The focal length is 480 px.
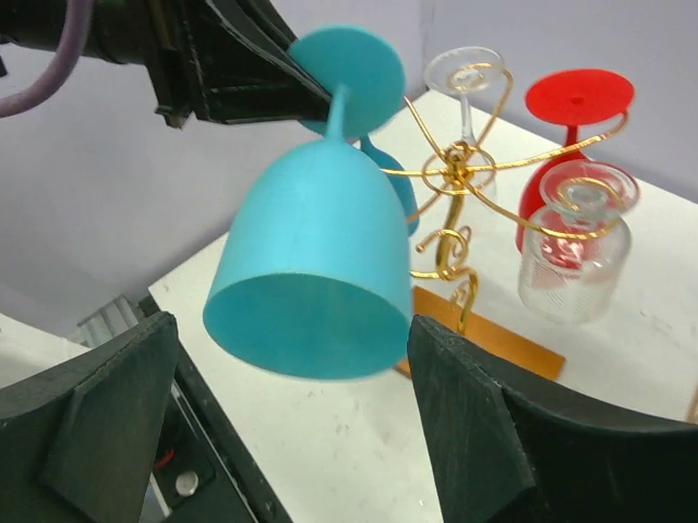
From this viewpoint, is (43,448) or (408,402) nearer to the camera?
(43,448)

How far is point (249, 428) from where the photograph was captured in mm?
622

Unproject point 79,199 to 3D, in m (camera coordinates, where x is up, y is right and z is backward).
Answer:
(0.092, -0.402, -0.666)

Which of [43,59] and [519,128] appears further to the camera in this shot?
[519,128]

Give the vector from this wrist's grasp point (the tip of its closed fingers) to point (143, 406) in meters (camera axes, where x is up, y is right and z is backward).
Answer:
(-0.018, -0.032, 0.038)

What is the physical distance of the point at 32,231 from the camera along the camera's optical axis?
2.117 ft

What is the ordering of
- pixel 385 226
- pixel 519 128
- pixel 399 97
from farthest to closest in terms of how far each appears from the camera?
pixel 519 128 > pixel 399 97 > pixel 385 226

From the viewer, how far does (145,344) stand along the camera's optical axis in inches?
4.39

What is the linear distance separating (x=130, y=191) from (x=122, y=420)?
0.70m

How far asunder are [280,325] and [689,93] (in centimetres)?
67.7

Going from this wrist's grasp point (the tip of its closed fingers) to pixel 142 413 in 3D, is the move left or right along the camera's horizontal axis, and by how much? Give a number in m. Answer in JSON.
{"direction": "left", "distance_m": 0.032}

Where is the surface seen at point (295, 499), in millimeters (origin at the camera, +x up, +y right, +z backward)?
(-284, -65, -559)

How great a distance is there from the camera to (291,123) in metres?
0.85

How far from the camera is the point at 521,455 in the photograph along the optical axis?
0.252 feet

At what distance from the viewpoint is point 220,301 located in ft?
0.58

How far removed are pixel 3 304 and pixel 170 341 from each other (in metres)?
0.72

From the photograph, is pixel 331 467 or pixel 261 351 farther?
pixel 331 467

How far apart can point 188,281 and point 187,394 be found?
212mm

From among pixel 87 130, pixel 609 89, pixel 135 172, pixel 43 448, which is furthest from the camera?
pixel 135 172

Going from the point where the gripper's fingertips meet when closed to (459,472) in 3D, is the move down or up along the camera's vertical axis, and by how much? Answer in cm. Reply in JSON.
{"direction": "down", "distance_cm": 2.7}

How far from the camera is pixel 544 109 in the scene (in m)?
0.39

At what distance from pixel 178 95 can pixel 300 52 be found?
73 millimetres

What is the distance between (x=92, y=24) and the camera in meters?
0.24

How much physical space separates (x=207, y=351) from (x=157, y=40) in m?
0.55

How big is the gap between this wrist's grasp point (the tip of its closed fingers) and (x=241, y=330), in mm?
55

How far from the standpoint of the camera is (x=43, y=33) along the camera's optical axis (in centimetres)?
24.8

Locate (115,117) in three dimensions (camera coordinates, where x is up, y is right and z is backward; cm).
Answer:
(20.6, -33.3, -64.0)
